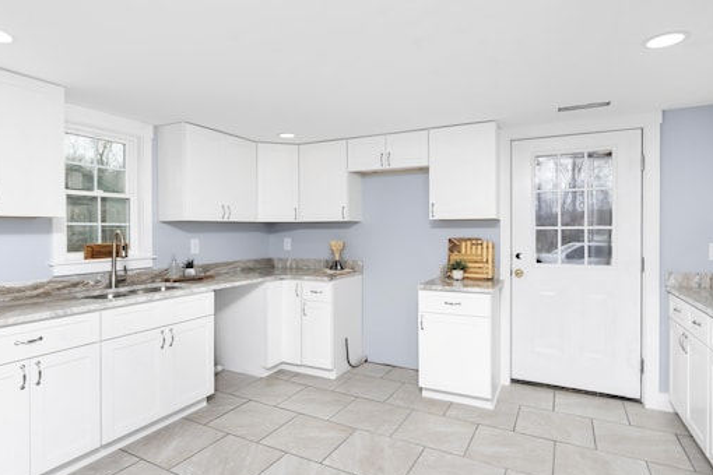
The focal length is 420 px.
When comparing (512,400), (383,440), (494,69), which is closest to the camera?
(494,69)

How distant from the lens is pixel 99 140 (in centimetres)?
306

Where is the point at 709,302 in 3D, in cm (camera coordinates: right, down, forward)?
(191, 35, 231)

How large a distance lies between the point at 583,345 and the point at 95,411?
3.36m

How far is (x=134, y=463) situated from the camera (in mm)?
2334

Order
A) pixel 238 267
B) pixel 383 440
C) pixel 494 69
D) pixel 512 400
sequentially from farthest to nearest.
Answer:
1. pixel 238 267
2. pixel 512 400
3. pixel 383 440
4. pixel 494 69

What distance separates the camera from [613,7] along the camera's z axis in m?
1.59

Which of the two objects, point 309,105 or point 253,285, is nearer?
point 309,105

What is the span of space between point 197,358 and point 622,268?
3175mm

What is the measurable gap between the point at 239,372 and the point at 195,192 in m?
1.67

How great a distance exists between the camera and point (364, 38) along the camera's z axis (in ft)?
6.02

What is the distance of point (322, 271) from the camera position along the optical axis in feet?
13.3

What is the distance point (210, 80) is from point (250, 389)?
2383mm

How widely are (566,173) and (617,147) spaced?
1.24 ft

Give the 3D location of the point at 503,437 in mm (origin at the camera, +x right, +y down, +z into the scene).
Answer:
(916, 1248, 2649)

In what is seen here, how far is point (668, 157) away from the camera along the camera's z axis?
3009 mm

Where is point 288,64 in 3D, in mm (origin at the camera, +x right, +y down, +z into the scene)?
(-349, -885, 2131)

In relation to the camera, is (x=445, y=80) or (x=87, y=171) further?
(x=87, y=171)

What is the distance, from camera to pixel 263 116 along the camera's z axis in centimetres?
309

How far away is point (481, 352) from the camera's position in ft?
10.0

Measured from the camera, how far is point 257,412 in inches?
117

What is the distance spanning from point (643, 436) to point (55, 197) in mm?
3840
